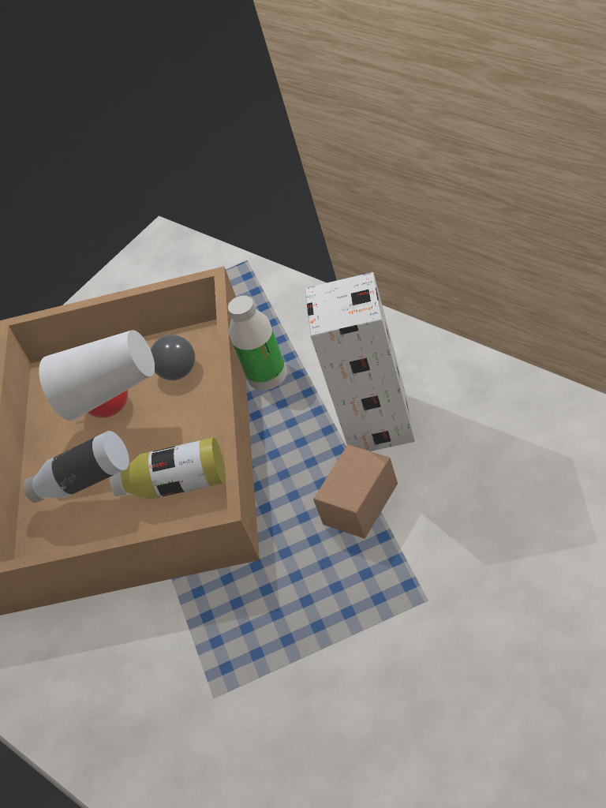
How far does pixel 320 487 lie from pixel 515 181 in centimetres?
60.3

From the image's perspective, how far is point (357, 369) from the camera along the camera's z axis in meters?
1.309

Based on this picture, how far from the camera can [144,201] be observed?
3.223m

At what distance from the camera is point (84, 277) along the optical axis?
3.080 m

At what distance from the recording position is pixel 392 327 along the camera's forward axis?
1.529 metres

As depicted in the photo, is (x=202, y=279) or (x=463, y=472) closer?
(x=463, y=472)

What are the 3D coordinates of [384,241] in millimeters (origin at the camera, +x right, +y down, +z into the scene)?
(132, -263, 2013)

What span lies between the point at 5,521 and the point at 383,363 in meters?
0.476

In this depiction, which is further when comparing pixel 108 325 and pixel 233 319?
pixel 108 325

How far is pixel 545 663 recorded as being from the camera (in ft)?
3.902

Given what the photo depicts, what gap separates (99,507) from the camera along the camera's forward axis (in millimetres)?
1447

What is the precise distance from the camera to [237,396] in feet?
4.743

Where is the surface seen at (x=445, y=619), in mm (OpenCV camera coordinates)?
(142, 216, 1246)

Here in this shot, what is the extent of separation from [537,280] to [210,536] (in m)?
0.750

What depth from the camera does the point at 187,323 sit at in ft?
5.283

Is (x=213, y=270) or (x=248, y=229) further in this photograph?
(x=248, y=229)

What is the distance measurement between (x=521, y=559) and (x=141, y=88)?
2630 mm

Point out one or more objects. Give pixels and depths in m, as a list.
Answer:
- bottle (78,468): 1.391 m
- box (359,362): 1.301 m
